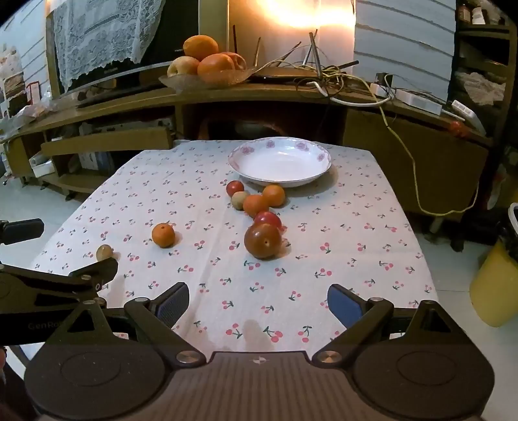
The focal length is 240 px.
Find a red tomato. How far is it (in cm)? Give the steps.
Pixel: (265, 217)
Edges: (255, 216), (281, 221)
Span in pixels = √((281 - 255)² + (221 - 216)²) = 26 px
Actual span ≈ 3.2 cm
Depth = focal length · actual span / span in pixels = 240 · 3.2 / 26 = 29.5 cm
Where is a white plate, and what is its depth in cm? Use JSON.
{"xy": [283, 161], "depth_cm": 45.0}
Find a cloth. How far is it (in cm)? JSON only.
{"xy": [349, 234], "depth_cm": 30.1}
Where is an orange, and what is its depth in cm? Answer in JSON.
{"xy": [162, 234], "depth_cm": 28.6}
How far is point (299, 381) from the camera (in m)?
0.047
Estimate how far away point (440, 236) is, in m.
0.680
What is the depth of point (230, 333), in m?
0.208
